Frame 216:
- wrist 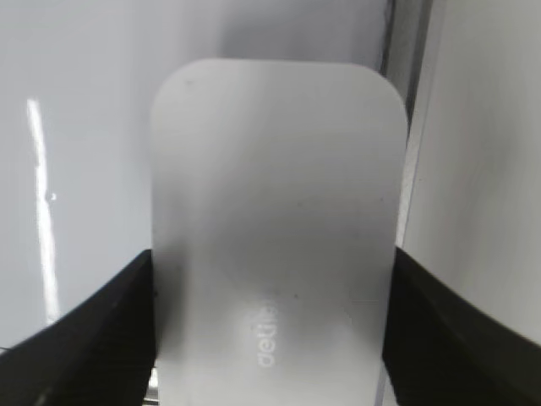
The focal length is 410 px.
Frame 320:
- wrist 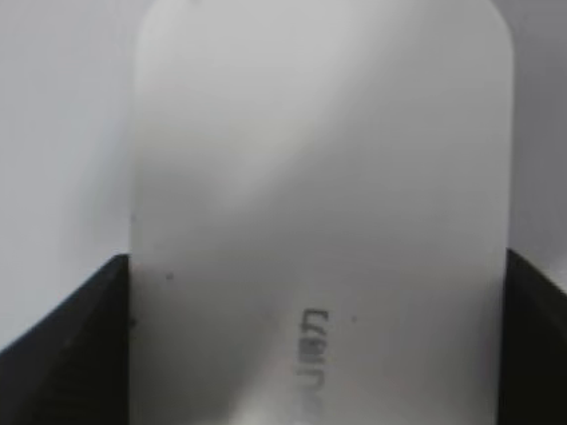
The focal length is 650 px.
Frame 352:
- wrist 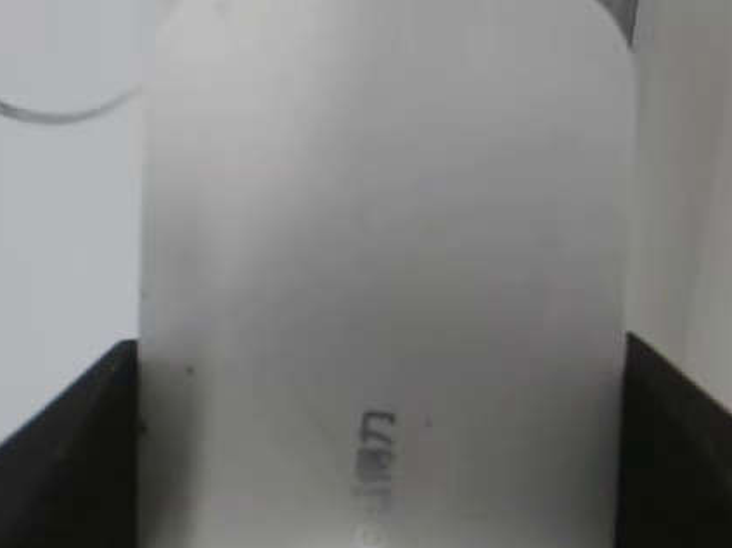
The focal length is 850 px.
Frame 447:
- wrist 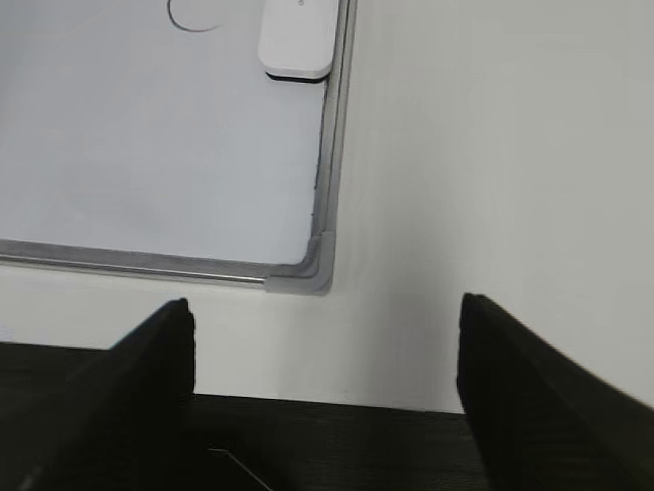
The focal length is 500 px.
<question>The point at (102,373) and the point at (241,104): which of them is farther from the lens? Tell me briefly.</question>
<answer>the point at (241,104)</answer>
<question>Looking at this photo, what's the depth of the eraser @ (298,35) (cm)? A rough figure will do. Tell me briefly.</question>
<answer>I'd estimate 42 cm.</answer>
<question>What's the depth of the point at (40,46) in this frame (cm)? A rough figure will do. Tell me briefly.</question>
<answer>43 cm, roughly.</answer>
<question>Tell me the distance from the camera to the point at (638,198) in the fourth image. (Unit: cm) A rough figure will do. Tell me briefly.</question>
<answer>I'd estimate 40 cm.</answer>
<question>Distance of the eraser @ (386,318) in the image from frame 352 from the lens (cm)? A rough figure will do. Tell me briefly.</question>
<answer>10 cm from the camera.</answer>
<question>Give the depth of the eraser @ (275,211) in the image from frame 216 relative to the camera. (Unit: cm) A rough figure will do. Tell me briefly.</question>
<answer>Roughly 10 cm from the viewpoint.</answer>
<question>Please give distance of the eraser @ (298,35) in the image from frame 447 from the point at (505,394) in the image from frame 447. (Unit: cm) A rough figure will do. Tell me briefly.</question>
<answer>It comes to 38 cm.</answer>
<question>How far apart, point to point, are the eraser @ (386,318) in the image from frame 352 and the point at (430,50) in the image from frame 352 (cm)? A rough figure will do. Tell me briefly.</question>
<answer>Close to 3 cm.</answer>
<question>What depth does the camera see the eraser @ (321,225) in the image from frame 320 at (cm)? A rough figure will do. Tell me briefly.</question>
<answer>Its depth is about 10 cm.</answer>
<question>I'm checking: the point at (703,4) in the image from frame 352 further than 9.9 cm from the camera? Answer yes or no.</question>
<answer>yes</answer>
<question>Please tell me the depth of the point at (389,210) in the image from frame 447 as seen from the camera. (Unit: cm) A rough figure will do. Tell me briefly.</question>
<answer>About 39 cm from the camera.</answer>
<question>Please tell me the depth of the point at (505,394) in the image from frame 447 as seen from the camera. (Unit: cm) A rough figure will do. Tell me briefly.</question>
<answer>10 cm, roughly.</answer>
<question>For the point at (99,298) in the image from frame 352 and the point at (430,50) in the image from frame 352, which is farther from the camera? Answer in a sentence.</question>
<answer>The point at (99,298) in the image from frame 352 is further away.</answer>
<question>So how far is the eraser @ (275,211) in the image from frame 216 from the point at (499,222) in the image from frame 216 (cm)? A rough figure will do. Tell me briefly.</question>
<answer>Approximately 12 cm.</answer>
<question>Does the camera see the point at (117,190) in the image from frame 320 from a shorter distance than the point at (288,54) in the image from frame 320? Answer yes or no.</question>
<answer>no</answer>
